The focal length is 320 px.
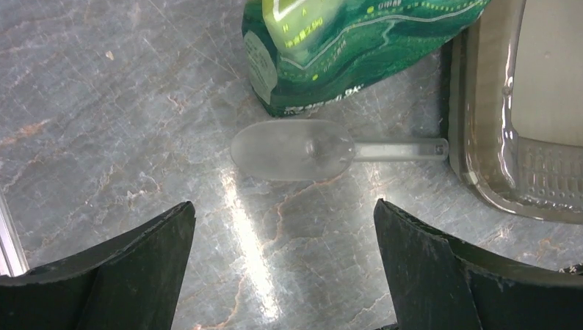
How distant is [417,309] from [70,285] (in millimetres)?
96

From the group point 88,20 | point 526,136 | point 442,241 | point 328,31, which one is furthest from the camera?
point 526,136

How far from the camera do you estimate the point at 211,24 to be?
0.338 m

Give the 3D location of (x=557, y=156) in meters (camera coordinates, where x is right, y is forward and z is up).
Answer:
(0.248, 0.295, 0.008)

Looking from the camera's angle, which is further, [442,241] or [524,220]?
[524,220]

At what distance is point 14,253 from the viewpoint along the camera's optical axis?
33.3cm

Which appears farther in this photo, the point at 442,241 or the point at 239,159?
the point at 239,159

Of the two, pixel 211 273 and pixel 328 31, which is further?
pixel 211 273

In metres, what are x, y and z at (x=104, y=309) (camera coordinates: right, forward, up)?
(-0.045, 0.074, -0.035)

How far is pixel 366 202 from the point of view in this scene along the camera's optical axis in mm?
358

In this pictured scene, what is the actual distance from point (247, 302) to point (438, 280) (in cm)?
30.5

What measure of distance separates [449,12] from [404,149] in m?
0.150

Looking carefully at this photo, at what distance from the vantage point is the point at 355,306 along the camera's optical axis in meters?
0.361

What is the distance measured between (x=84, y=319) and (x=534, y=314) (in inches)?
3.46

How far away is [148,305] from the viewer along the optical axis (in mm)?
98

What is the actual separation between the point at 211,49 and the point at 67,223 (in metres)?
0.243

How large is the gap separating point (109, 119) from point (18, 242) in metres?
0.164

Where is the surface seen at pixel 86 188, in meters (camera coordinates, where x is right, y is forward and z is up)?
(-0.220, 0.335, -0.026)

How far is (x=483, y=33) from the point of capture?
280mm

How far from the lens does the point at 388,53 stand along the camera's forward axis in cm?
27.2

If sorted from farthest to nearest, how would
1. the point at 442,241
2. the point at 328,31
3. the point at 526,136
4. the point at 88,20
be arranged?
the point at 526,136 → the point at 88,20 → the point at 328,31 → the point at 442,241

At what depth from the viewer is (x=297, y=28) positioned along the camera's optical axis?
175 millimetres

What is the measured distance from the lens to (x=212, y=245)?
0.347 m
